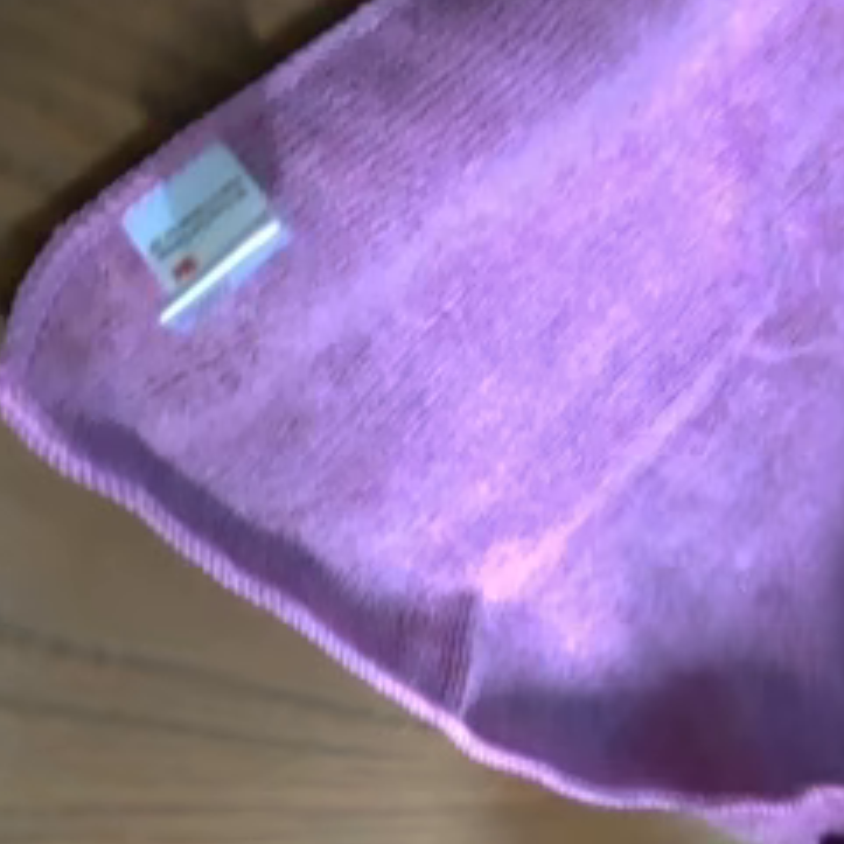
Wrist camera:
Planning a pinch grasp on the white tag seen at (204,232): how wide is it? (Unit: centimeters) That'd be about 2.1 centimeters.
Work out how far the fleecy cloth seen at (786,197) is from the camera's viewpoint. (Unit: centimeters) Close to 24.5 centimeters.
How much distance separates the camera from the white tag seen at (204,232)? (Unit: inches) The white tag seen at (204,232) sits about 7.2 inches away.
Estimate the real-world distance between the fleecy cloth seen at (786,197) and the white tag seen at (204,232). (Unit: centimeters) Best guess: 13.2 centimeters.
